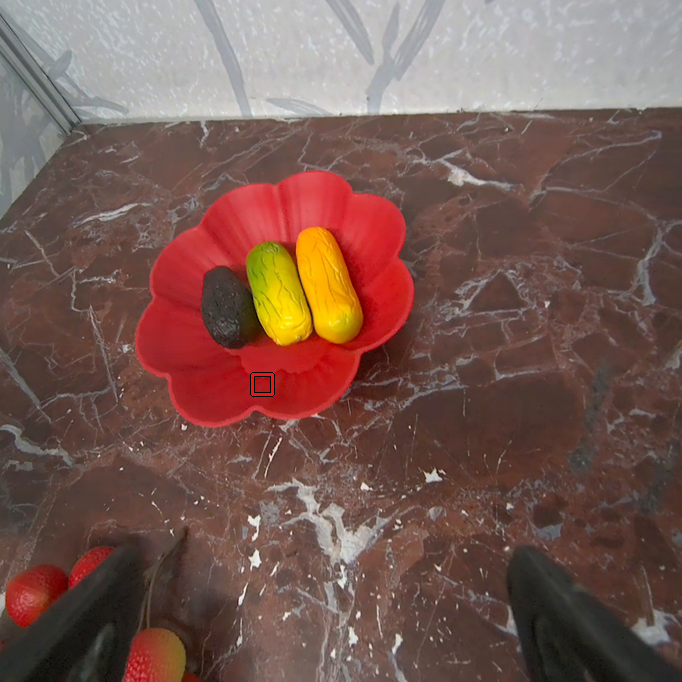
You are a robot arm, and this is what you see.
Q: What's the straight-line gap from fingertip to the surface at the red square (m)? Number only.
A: 0.254
